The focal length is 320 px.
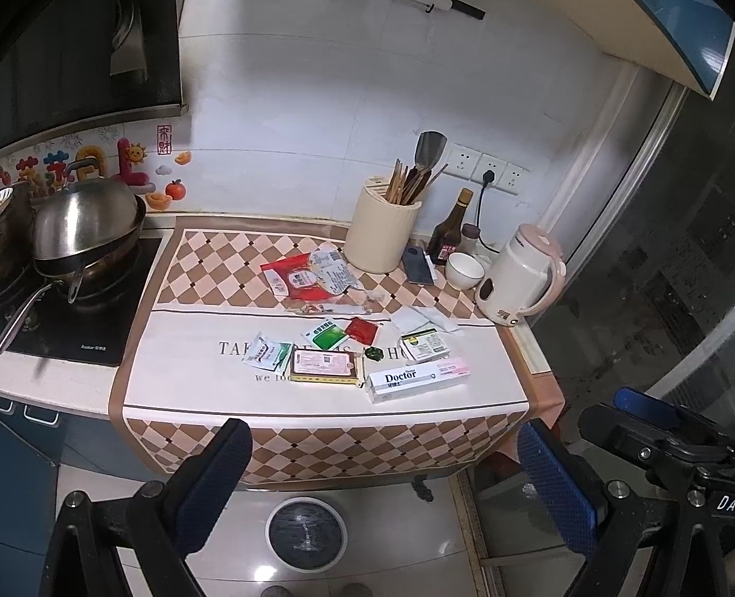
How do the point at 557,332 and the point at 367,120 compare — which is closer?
the point at 367,120

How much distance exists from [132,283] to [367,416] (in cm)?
57.2

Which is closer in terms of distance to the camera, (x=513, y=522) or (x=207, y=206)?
(x=207, y=206)

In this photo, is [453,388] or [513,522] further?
[513,522]

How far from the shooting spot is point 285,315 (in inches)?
24.97

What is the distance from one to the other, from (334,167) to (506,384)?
0.660 m

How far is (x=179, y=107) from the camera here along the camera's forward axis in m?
0.495

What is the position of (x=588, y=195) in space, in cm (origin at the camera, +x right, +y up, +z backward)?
(58.5, 29.4, -68.4)

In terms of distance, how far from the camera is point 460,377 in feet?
2.075

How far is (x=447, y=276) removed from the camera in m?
0.873

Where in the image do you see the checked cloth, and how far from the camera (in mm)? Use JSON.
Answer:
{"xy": [328, 453], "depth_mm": 547}

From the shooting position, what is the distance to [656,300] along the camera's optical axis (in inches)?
21.53

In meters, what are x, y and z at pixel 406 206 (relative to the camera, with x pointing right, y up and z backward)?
(0.085, 0.207, -0.695)

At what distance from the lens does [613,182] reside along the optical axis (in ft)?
2.072

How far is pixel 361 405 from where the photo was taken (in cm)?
53.2

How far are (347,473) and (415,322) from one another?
1.234 ft

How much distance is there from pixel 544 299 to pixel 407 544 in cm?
100.5

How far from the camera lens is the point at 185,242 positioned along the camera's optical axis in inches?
28.05
